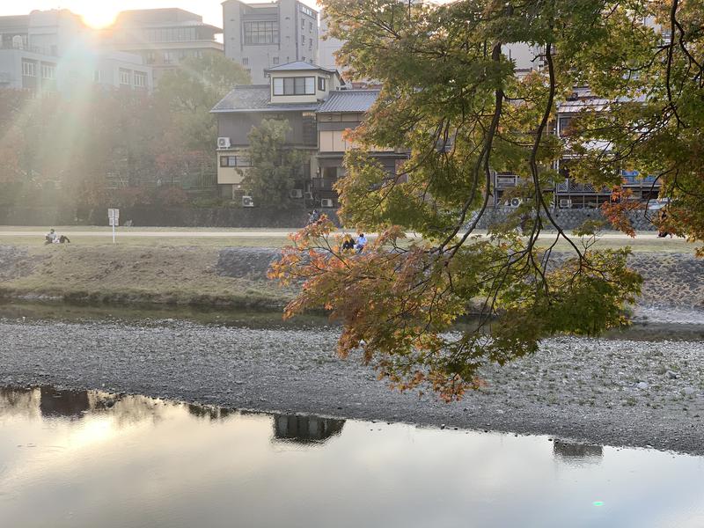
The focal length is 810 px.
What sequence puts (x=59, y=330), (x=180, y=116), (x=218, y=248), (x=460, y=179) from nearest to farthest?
1. (x=460, y=179)
2. (x=59, y=330)
3. (x=218, y=248)
4. (x=180, y=116)

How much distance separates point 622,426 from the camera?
13727 mm

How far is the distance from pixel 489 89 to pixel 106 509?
25.0ft

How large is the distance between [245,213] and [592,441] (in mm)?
34822

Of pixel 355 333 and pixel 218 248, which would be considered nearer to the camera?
pixel 355 333

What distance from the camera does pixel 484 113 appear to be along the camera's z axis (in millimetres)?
10891

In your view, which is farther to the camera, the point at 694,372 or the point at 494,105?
the point at 694,372

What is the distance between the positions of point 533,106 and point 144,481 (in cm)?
783

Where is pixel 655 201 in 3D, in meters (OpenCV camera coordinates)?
(14.26, -2.92, 38.22)

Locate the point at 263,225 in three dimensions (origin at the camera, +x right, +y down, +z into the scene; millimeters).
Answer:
(-4971, -2152, 45656)

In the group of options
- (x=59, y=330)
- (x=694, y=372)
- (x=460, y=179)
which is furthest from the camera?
(x=59, y=330)

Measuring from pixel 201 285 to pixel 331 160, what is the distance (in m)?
20.8

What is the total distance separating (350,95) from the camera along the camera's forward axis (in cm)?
4947

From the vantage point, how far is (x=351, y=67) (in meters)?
10.1

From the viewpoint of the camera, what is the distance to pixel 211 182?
2055 inches

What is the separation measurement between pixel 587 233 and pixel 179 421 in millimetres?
8654

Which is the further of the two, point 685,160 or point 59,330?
point 59,330

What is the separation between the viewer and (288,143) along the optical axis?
49.7 m

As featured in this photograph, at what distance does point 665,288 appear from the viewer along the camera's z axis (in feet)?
86.1

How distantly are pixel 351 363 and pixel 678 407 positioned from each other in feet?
22.2

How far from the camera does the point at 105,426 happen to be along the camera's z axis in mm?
14609

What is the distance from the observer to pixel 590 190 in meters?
40.4

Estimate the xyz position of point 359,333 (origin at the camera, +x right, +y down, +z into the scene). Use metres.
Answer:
(0.08, 0.78, 9.09)
